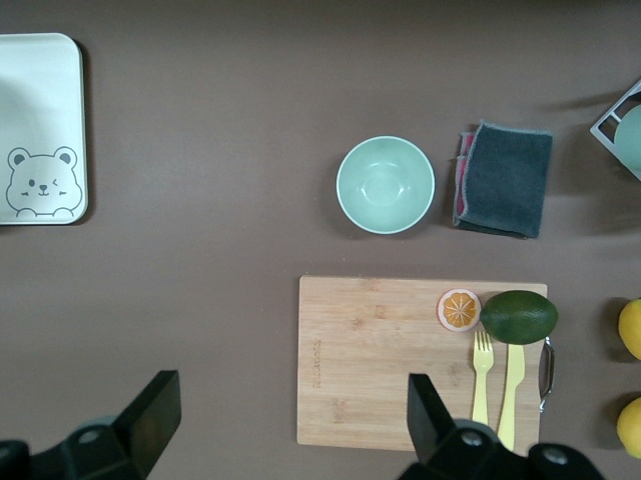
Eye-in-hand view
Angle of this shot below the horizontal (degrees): 85
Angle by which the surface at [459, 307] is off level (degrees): 1
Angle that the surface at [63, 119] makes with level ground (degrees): 1
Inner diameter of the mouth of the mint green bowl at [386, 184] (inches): 4.4
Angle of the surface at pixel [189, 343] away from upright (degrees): 90
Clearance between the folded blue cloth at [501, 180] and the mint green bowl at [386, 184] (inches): 1.4
